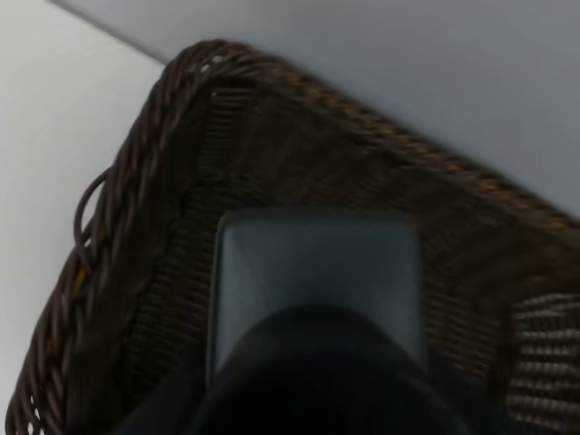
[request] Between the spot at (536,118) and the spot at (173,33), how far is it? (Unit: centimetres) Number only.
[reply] 23.3
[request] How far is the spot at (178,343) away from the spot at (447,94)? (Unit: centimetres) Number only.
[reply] 22.3
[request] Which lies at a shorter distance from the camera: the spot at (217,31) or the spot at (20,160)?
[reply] spot at (20,160)
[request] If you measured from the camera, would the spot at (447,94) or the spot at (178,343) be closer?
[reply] spot at (178,343)
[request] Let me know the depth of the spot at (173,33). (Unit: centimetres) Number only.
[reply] 33.5
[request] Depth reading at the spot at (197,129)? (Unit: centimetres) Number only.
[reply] 30.7
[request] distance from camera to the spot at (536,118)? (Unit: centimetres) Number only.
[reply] 35.6
